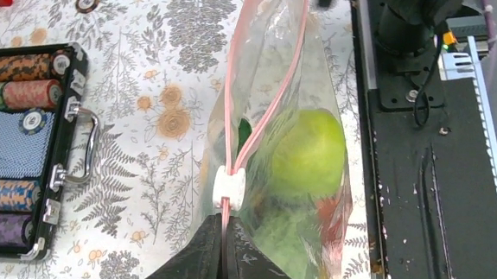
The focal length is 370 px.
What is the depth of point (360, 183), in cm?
42.5
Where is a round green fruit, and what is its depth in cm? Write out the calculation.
Position in the image: (309, 155)
Opposite edges: (308, 110), (308, 194)
Apparent size = 194 − 110 = 84 px
Actual size ≈ 5.7 cm
Depth = focal length × actual size / apparent size = 370 × 5.7 / 84 = 25.1 cm
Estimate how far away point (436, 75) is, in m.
0.44
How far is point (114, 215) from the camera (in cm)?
46.8
